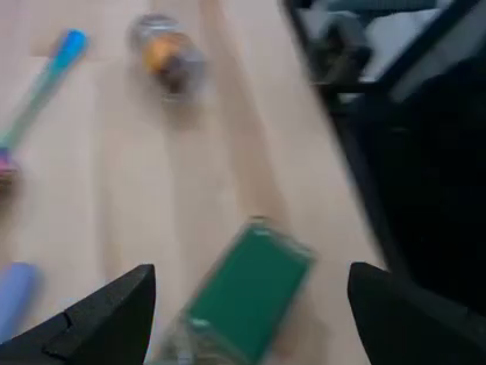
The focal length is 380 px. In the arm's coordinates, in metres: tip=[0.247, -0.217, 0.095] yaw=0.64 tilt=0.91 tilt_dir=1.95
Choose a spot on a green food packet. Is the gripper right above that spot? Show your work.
Green food packet: at (244, 305)
Where the gripper would land: (194, 330)
Gap right in the image: about 0.024 m
Gap up in the image: about 0.012 m
Image right, in the arm's axes = (cos(yaw), sin(yaw)) = (cos(0.64), sin(0.64)) = (0.802, 0.597)
Image up, in the arm's axes = (-sin(yaw), cos(yaw)) = (-0.597, 0.802)
Move = gap right * image right + gap up * image up = 0.024 * (0.802, 0.597) + 0.012 * (-0.597, 0.802) = (0.012, 0.024) m
Target = tip + move = (0.247, -0.217) + (0.012, 0.024) = (0.259, -0.193) m
Length of the move = sqrt(0.012^2 + 0.024^2) = 0.027 m
Lined up (within 0.02 m)? 0.027 >= 0.02, so no
